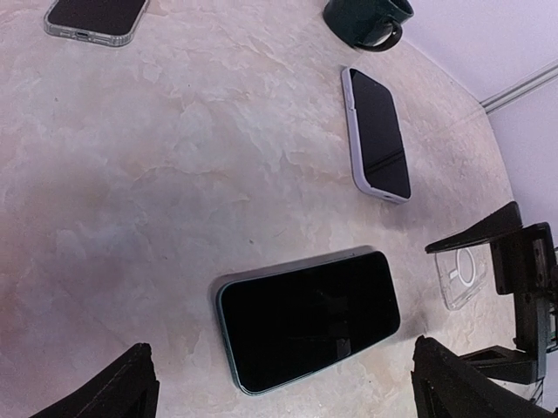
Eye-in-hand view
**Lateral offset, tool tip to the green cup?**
That's 9.8 cm right.

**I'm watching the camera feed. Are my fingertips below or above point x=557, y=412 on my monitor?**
The fingertips appear above point x=557, y=412 in the photo.

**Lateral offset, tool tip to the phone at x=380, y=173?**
That's 9.2 cm right.

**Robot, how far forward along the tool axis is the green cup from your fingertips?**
About 31.0 cm along the axis.

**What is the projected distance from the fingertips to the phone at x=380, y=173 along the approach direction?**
Something like 19.5 cm.

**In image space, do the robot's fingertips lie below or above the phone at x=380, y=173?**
In the picture, the robot's fingertips are below the phone at x=380, y=173.

